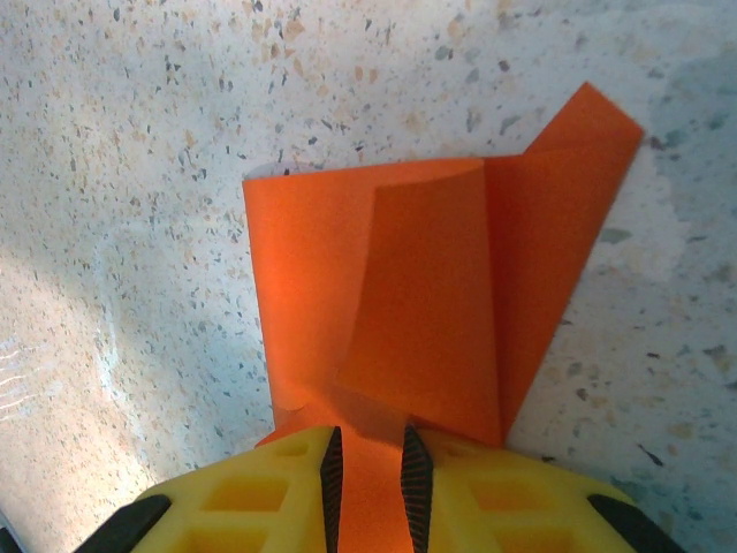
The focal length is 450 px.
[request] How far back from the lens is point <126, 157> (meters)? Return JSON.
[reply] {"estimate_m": 0.138}
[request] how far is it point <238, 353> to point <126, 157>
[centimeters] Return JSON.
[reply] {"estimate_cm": 7.1}
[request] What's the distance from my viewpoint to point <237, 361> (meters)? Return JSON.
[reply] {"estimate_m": 0.126}
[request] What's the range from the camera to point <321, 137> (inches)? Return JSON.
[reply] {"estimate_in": 3.5}
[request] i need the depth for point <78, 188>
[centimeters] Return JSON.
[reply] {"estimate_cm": 16.4}
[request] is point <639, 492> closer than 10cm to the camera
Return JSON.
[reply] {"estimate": true}
